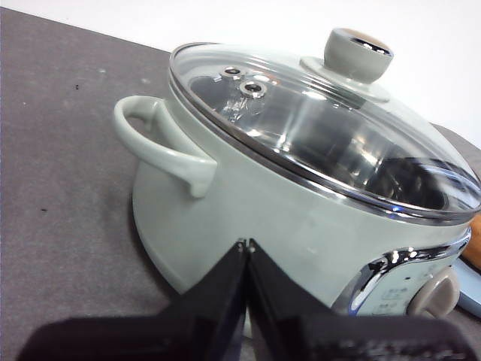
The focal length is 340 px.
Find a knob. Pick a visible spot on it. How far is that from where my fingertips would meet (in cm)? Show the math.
Where the fingertips would meet: pixel (245, 249), depth: about 13.3 cm
Knob: pixel (356, 56), depth: about 22.4 cm
Ahead = object depth - fingertip depth = 22.4 - 13.3 = 9.1 cm
Right of the fingertips: about 7.2 cm
Down from the fingertips: about -10.9 cm
Straight-line distance = sqrt(ahead^2 + right^2 + down^2) = sqrt(9.1^2 + 7.2^2 + (-10.9)^2) = 15.9 cm
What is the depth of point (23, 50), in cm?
49.4
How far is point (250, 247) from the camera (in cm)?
12.0
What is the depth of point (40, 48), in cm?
51.6
